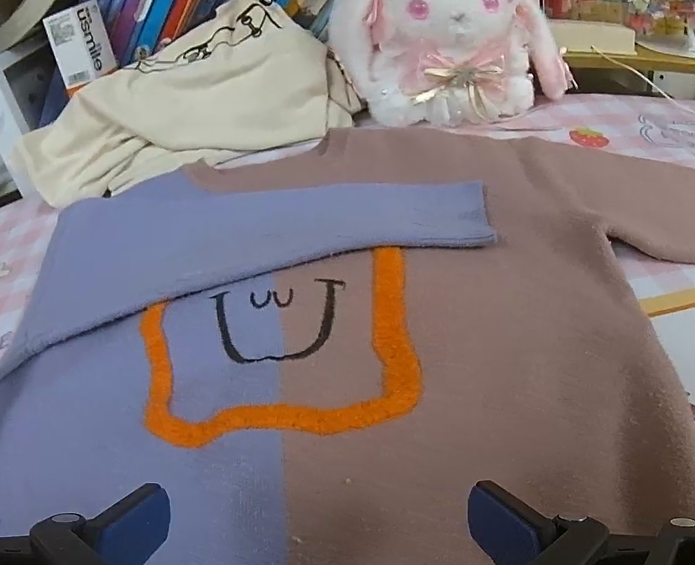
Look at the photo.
The spot at [157, 270] and the spot at [88, 248]: distance in centimeters? Tell me briefly.
Answer:
8.1 cm
Work out how far the cream garment @ [197, 100] is from the camera's viewpoint. Use centimeters. Tell me briefly.
Answer:
Maybe 45.2 cm.
What's the camera's distance to the spot at [334, 7] in centimeters? Tell me briefly.
Answer:
Around 42.5 cm.
Guess how far the pink plush rabbit @ [456, 46] is from the lens. Use centimeters. Tell me briefly.
Answer:
The camera is 39.7 cm from the pink plush rabbit @ [456, 46].
In terms of distance to the camera, which is greater: the spot at [253, 472] or the spot at [88, 248]? Tell me briefly.
Answer:
The spot at [88, 248] is further away.
Estimate the distance that separates the cream garment @ [197, 100] and the spot at [567, 419]. Use centimeters. Tell me briefly.
Answer:
I get 41.7 cm.
8.1 cm — is the spot at [593, 441] closer than that to the camera?
Answer:
no
does the spot at [567, 419] sit further than 31 cm away from the lens
Answer:
no
